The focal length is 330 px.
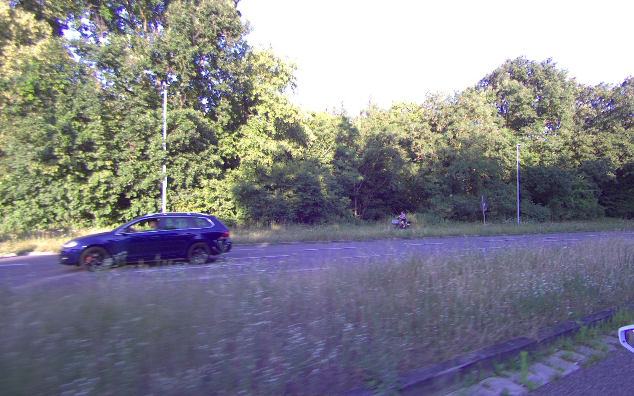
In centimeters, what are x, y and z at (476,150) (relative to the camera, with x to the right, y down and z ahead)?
(1544, -474, 3194)

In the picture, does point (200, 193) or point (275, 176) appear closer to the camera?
point (200, 193)

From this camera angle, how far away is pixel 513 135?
127ft

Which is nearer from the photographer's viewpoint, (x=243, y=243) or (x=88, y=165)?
(x=243, y=243)

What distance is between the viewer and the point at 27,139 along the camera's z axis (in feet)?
61.7

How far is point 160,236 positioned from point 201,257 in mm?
1722

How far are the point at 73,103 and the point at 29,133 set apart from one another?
2566 mm

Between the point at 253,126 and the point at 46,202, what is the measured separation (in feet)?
46.3

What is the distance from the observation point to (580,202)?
40.0 m

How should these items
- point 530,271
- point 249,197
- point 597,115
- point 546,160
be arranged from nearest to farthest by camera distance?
point 530,271
point 249,197
point 546,160
point 597,115

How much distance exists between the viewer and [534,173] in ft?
126

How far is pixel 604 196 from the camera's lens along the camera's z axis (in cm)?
4599

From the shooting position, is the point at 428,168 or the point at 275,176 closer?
the point at 275,176

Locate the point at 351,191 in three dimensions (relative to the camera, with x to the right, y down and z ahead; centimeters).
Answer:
(389, -97, 3916)

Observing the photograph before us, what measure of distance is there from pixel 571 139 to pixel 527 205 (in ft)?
44.9

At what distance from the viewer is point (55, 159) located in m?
16.7

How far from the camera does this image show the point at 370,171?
43359 mm

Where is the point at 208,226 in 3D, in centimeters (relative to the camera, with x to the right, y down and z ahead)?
(-335, 76, 979)

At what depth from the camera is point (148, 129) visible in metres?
19.3

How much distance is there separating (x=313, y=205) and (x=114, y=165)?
43.2ft

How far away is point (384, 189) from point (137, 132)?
89.2ft

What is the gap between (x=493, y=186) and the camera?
1464 inches

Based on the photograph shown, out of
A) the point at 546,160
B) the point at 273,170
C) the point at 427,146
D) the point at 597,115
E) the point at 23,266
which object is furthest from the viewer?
the point at 597,115
